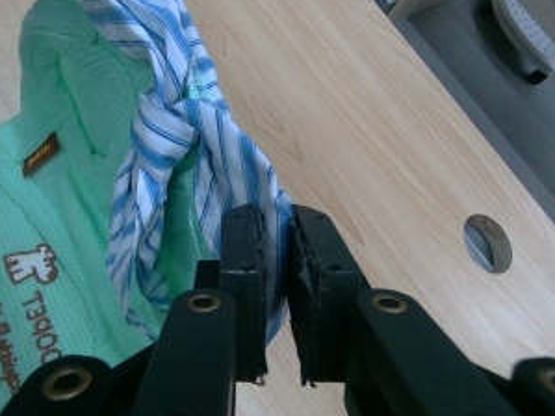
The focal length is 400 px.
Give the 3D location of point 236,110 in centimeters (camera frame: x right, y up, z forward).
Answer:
(-2.9, 6.8, 28.3)

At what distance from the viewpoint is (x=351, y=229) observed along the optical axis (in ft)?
0.938

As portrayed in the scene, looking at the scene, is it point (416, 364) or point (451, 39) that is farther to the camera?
point (451, 39)

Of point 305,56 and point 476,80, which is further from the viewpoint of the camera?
point 476,80

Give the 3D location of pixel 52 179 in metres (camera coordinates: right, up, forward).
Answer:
(-0.119, 0.015, 0.203)

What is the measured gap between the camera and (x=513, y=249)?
1.135ft

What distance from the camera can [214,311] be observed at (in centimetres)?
6.6

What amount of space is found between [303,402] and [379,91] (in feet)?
0.828

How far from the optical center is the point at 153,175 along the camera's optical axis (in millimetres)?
95

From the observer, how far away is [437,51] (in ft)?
4.390

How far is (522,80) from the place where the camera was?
1.471 metres

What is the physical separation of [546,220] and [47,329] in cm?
40.4

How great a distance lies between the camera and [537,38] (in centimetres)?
145.0

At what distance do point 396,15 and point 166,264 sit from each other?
4.471 ft

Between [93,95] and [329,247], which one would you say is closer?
[329,247]

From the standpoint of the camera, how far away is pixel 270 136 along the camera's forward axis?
0.287m

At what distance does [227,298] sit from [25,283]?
17.0cm

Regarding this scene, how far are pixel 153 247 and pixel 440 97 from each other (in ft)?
1.153

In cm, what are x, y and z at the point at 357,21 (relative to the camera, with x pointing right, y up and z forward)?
(7.2, 16.9, 37.6)

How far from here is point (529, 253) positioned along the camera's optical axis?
353 mm

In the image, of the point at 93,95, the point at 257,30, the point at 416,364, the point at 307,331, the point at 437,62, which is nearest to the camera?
the point at 416,364

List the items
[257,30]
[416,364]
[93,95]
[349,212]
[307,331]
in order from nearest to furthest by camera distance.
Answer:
[416,364] < [307,331] < [93,95] < [349,212] < [257,30]

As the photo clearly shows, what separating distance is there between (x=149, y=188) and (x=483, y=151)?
1.173 feet
